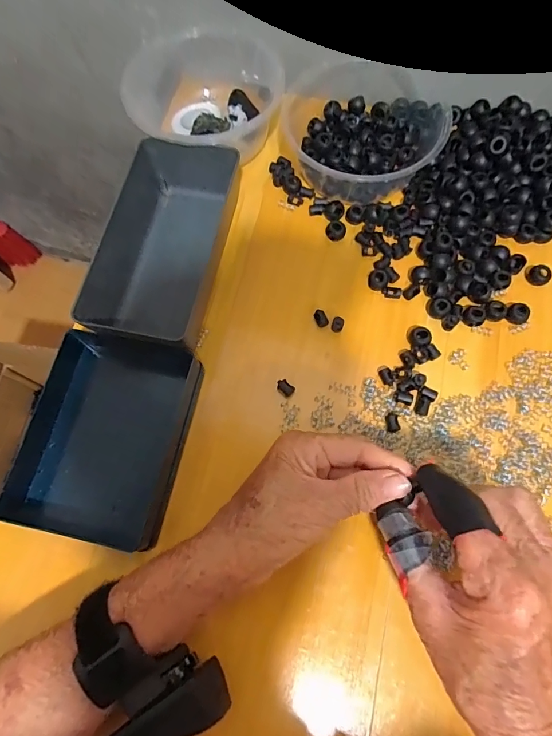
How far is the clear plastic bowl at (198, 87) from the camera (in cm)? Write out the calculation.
Endpoints: (127, 63), (277, 110)
Actual size ≈ 15.5 cm
Apparent size = √((277 - 127)² + (110 - 63)²) = 157 px
Focal length ≈ 410 px
Distance from the camera = focal length · actual size / apparent size = 410 · 15.5 / 157 = 40.5 cm
